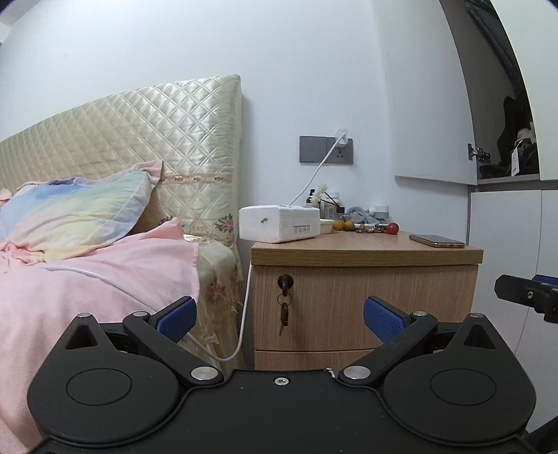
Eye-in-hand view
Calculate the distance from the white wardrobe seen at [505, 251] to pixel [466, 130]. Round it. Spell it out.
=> Forty-five centimetres
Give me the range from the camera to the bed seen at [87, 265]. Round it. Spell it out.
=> Twenty-four centimetres
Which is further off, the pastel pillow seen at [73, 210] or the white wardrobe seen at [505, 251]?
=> The white wardrobe
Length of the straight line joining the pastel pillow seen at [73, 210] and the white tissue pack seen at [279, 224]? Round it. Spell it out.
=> Forty-four centimetres
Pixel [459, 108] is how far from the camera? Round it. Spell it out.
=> Seventy-one centimetres
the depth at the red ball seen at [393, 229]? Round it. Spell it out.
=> Fifty-nine centimetres
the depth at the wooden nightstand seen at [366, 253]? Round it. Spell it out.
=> Thirty-five centimetres
